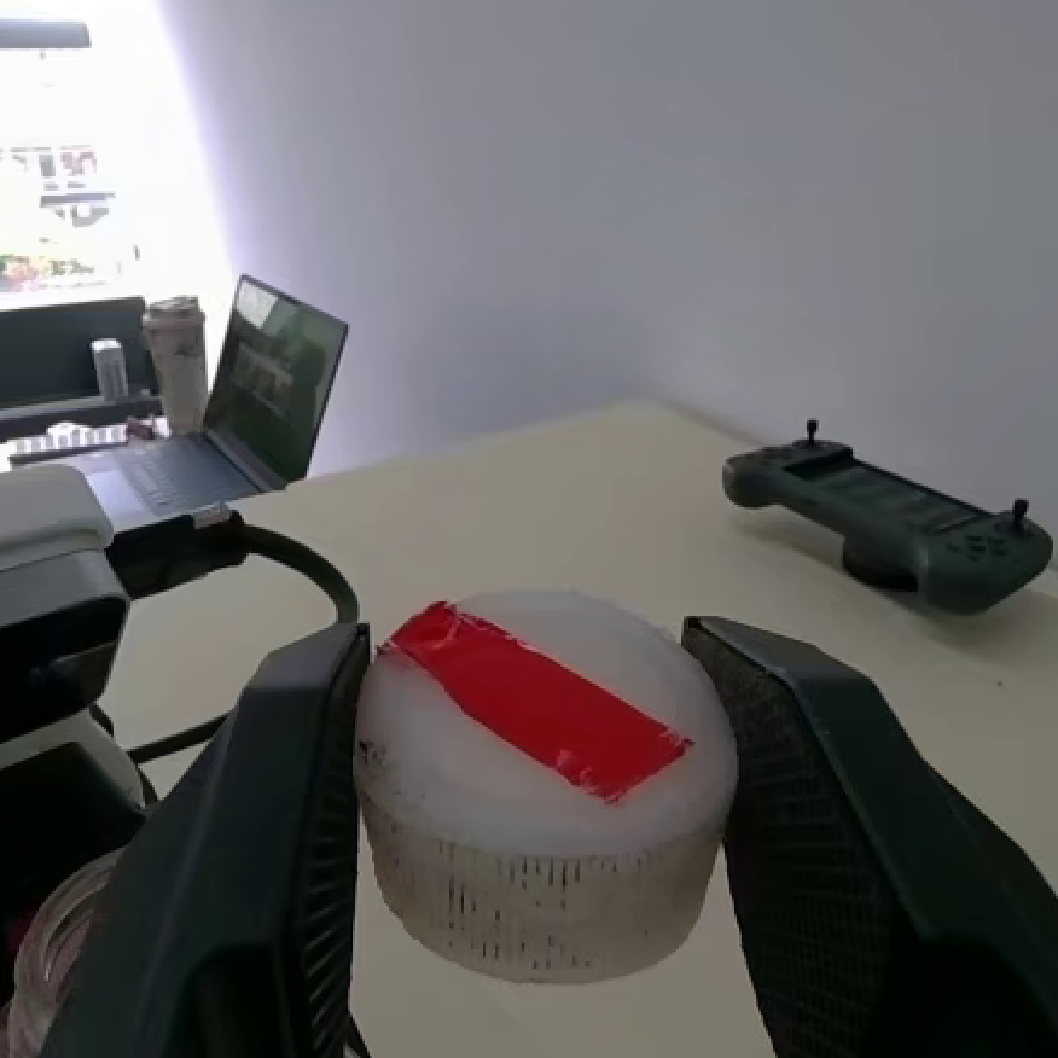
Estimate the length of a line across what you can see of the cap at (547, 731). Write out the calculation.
Real size ~ 3.8 cm
Opposite edges: (547, 593), (547, 981)
Size in pixels = 981 - 593 = 388 px
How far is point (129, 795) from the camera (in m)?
0.184
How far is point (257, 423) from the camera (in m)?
1.136
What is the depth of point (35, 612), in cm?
13.8
